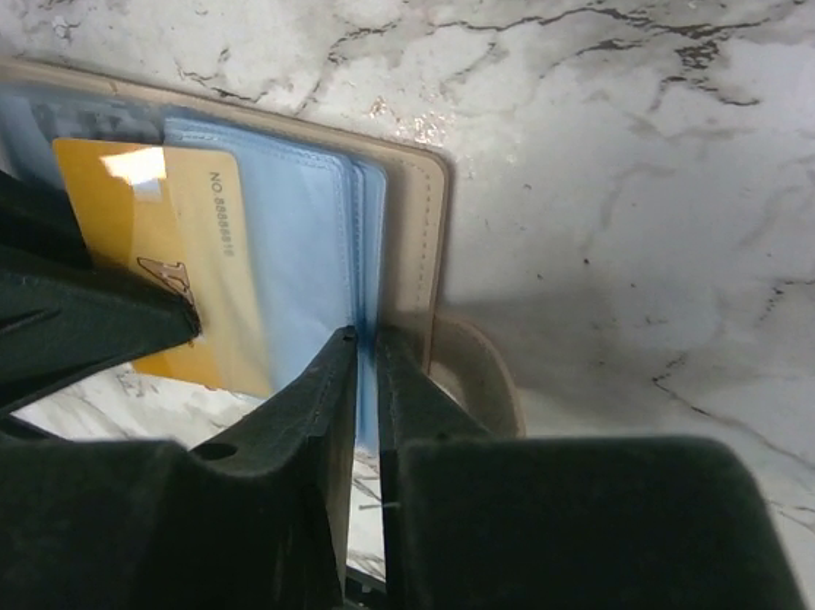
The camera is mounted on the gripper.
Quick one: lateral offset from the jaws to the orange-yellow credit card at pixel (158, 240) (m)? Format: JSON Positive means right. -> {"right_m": -0.06}
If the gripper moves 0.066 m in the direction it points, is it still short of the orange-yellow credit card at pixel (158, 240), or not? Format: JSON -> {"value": false}
